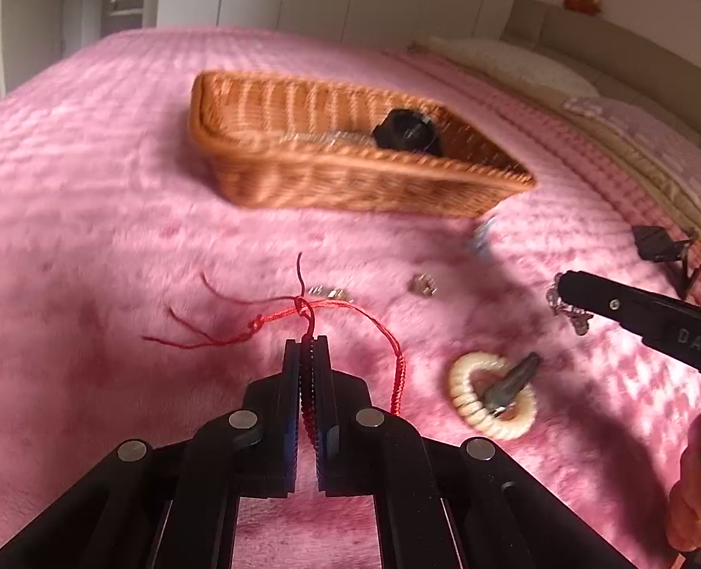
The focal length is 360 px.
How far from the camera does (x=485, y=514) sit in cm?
4.9

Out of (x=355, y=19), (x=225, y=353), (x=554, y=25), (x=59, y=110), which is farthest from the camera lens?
(x=355, y=19)

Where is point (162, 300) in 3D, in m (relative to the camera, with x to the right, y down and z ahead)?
(-0.094, 0.009, 0.161)

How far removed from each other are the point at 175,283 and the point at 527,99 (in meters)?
1.20

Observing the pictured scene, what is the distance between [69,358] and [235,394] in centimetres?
8.0

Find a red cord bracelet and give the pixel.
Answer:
[385,335]

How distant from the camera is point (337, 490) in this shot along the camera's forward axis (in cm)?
6.4

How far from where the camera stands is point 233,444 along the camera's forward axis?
0.210 ft

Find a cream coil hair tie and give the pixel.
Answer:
(463,389)

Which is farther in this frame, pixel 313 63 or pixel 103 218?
pixel 313 63

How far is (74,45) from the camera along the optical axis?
2109 mm

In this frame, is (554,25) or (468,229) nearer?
(468,229)

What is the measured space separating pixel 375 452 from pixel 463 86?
1190 millimetres

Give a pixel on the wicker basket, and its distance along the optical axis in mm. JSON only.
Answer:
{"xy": [336, 175], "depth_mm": 219}

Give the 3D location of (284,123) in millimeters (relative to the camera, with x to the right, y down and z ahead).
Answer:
(-65, -165, 332)

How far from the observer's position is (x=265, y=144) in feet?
0.59

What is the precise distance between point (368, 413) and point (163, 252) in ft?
0.53

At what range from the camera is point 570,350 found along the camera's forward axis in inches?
8.64

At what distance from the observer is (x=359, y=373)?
16.5 centimetres

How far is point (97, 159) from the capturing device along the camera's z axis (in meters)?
0.23
